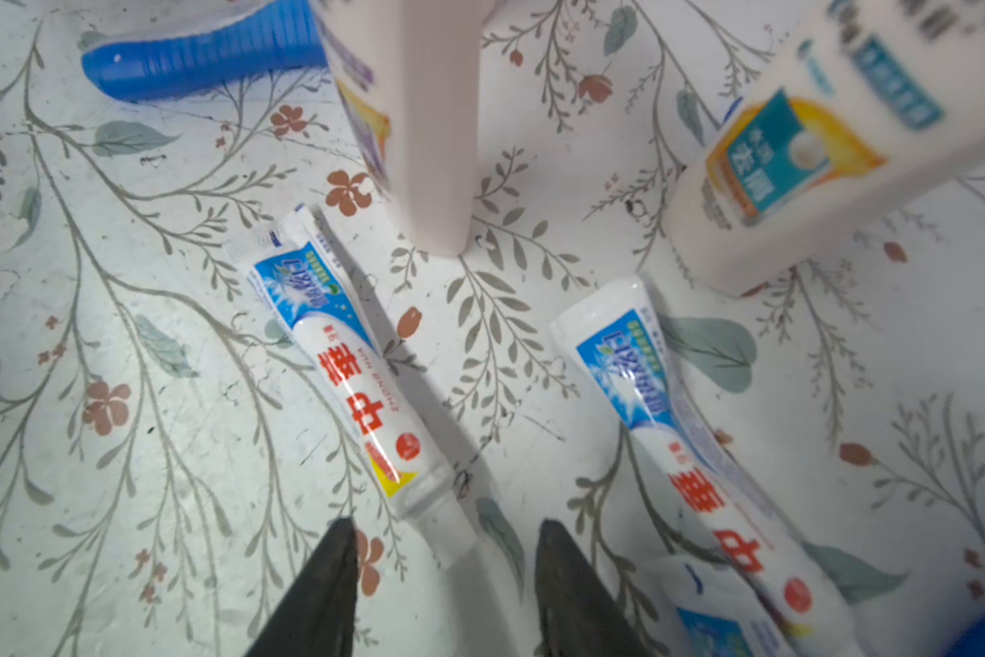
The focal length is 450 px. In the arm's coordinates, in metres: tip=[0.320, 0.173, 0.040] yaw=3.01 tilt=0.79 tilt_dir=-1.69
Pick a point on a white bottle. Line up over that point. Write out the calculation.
White bottle: at (944, 55)
Spot straight below the gripper: (450, 535)
Offset right in the picture ≈ 0.071 m
Offset up in the picture ≈ 0.068 m
Picture right, in the arm's axes = (cos(yaw), sin(yaw)) = (cos(3.01), sin(3.01)) = (-0.991, 0.131)
Picture up, in the arm's axes = (-sin(yaw), cos(yaw)) = (-0.131, -0.991)
Move = offset right × picture right + offset up × picture up = 0.071 × (-0.991, 0.131) + 0.068 × (-0.131, -0.991) = (-0.079, -0.058) m
Target = tip + move = (0.320, 0.173) + (-0.079, -0.058) = (0.241, 0.115) m
Distance to move = √((-0.079)² + (-0.058)²) = 0.098 m
Lined up before moving (within 0.02 m)? 0.098 ≥ 0.02, so no
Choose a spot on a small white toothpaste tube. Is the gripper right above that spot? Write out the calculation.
Small white toothpaste tube: at (286, 260)
Spot straight below the gripper: (450, 535)
Offset right in the picture ≈ -0.051 m
Offset up in the picture ≈ 0.070 m
Picture right, in the arm's axes = (cos(yaw), sin(yaw)) = (cos(3.01), sin(3.01)) = (-0.991, 0.131)
Picture up, in the arm's axes = (-sin(yaw), cos(yaw)) = (-0.131, -0.991)
Move = offset right × picture right + offset up × picture up = -0.051 × (-0.991, 0.131) + 0.070 × (-0.131, -0.991) = (0.041, -0.076) m
Target = tip + move = (0.320, 0.173) + (0.041, -0.076) = (0.361, 0.097) m
Distance to move = √(0.041² + (-0.076)²) = 0.086 m
Lined up (within 0.02 m)? 0.086 ≥ 0.02, so no
